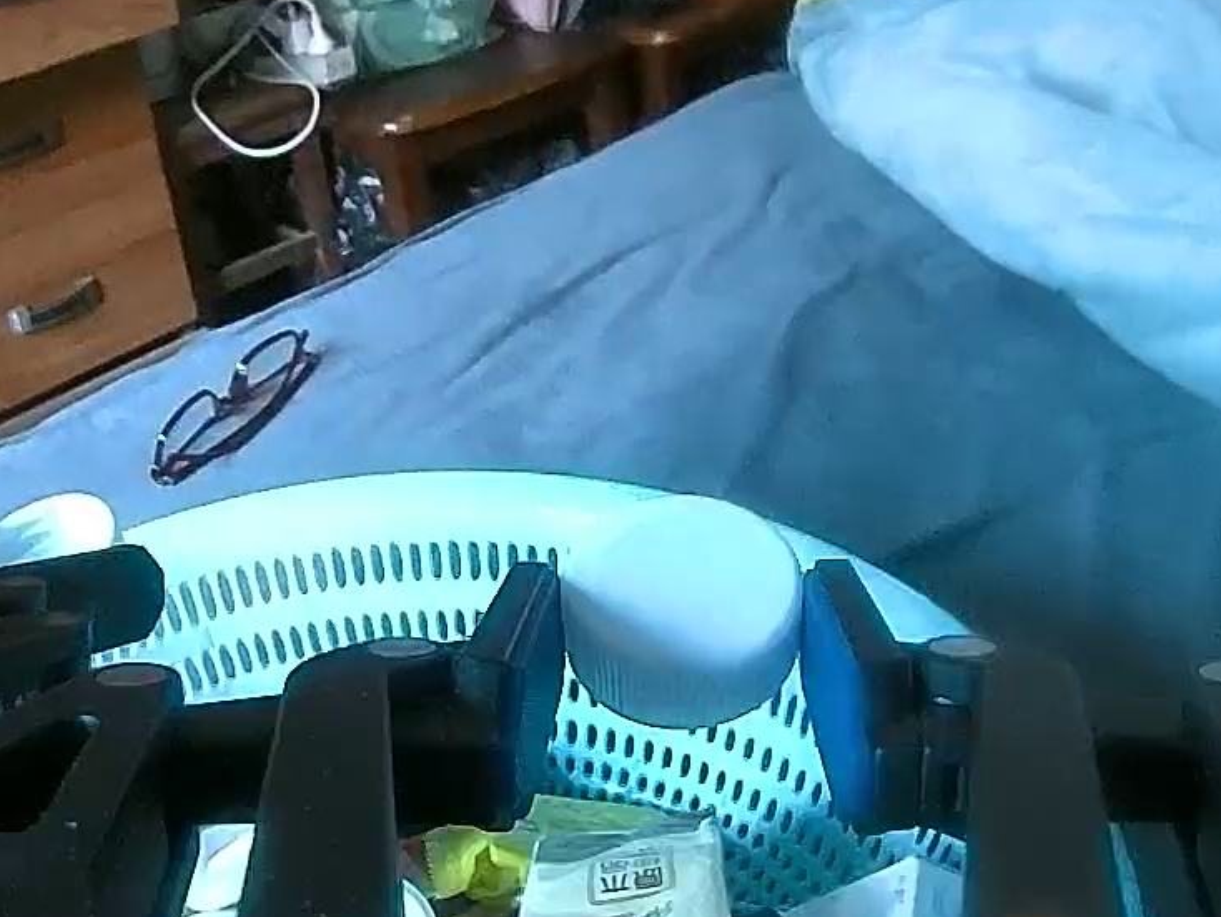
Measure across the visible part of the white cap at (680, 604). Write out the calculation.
Real span ≈ 2.5 cm
Opposite edges: (676, 729), (685, 496)
Apparent span = √((685 − 676)² + (729 − 496)²) = 233 px
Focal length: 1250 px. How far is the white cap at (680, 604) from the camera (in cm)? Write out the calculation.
Depth = focal length × real span ÷ apparent span = 1250 × 2.5 ÷ 233 = 13.4 cm
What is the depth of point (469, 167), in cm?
159.2
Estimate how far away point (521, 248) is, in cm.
85.8
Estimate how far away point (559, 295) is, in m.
0.79
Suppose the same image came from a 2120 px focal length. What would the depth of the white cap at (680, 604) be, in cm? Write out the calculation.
Depth = focal length × real span ÷ apparent span = 2120 × 2.5 ÷ 233 = 22.7 cm
